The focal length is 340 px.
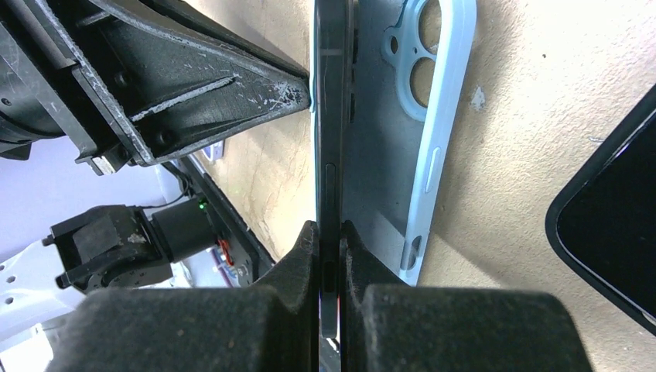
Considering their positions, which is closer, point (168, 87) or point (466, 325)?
point (466, 325)

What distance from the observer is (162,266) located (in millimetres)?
344

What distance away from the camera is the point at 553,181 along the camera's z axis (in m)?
0.098

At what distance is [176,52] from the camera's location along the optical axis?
141 mm

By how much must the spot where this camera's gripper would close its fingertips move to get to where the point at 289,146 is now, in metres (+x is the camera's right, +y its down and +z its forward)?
(-0.027, -0.044, 0.067)

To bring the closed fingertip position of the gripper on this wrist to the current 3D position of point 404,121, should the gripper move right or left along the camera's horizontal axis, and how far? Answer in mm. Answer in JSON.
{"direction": "right", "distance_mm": 29}

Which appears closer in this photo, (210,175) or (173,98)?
(173,98)

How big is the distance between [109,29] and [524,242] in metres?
0.180

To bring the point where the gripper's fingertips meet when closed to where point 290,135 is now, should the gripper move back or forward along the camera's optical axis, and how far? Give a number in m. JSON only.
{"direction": "forward", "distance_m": 0.061}

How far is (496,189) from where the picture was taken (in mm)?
114

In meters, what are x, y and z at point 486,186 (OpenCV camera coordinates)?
(0.053, -0.002, 0.117)

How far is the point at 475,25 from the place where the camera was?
9.5cm

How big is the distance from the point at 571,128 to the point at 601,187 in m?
0.019

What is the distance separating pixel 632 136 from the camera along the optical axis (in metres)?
0.072

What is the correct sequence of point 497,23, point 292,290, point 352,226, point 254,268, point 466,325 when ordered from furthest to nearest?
point 254,268, point 352,226, point 497,23, point 292,290, point 466,325

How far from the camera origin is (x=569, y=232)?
0.090 metres

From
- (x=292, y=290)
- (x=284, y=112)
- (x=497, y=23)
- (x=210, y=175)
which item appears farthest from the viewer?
(x=210, y=175)

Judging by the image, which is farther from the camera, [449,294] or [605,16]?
[605,16]

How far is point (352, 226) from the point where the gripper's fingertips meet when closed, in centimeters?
1.9

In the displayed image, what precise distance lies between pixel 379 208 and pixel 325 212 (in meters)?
0.065

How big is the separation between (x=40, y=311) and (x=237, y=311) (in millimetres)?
378

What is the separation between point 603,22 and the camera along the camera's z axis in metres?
0.077

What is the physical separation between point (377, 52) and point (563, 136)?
0.238 feet

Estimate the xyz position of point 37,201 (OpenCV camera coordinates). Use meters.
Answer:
(-0.487, 0.015, 0.544)

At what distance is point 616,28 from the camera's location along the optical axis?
76 millimetres

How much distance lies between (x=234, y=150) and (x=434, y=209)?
213 millimetres

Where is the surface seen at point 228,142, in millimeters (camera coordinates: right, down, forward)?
(-95, -44, 302)
